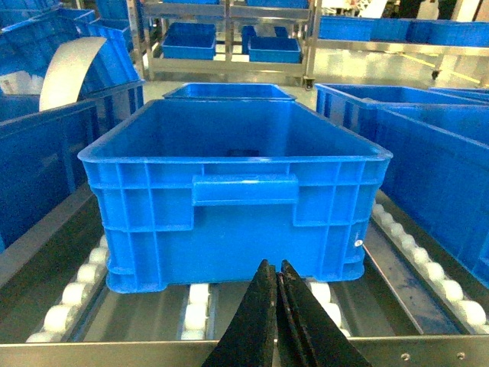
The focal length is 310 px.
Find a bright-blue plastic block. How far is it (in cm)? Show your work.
Position in the image: (208, 191)
Edges: (98, 199), (380, 182)
Span in pixels = √((380 - 98)² + (199 - 182)²) = 283 px
Real span ≈ 29.0 cm
Distance = focal length · real span / span in pixels = 310 · 29.0 / 283 = 31.8 cm
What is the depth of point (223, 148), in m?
0.726
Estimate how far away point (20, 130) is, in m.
0.414
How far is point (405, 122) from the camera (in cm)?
55.6
